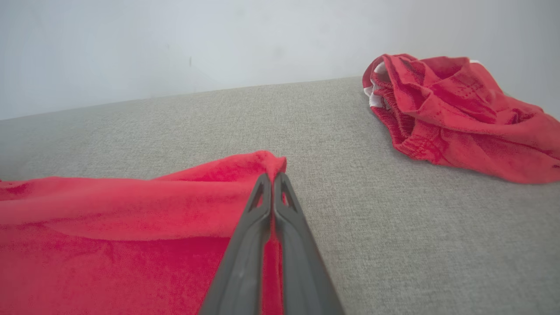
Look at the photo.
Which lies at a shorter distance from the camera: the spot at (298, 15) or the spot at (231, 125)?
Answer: That would be the spot at (231, 125).
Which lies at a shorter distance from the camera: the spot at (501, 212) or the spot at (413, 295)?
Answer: That would be the spot at (413, 295).
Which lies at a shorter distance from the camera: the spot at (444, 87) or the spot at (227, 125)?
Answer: That would be the spot at (444, 87).
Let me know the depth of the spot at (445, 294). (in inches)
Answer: Its depth is about 4.4 inches.
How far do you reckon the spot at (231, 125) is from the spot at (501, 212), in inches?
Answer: About 9.5 inches.
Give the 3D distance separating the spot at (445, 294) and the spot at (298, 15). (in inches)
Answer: They're about 17.5 inches apart.
